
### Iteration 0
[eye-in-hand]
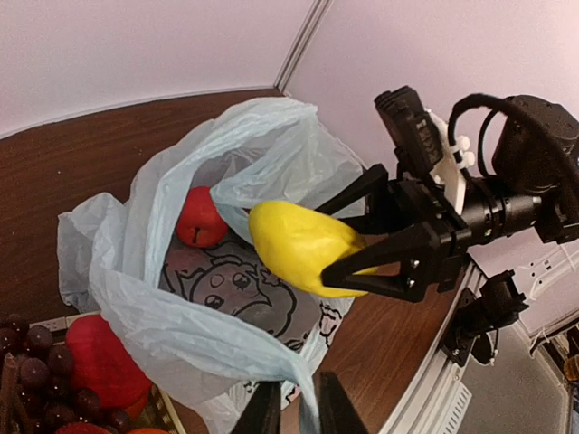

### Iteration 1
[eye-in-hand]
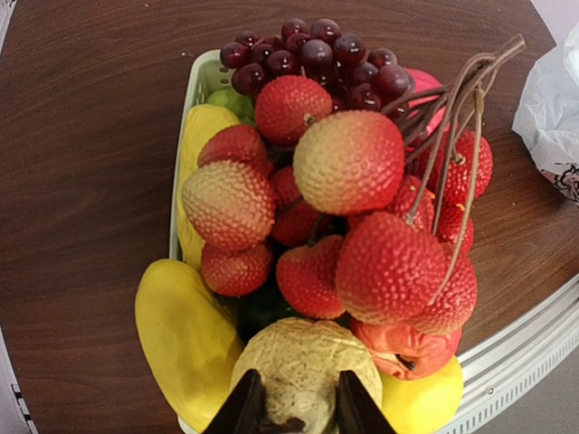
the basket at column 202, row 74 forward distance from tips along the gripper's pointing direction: 18.1 cm
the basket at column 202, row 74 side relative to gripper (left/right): left
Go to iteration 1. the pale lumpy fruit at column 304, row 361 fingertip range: 0.9 cm
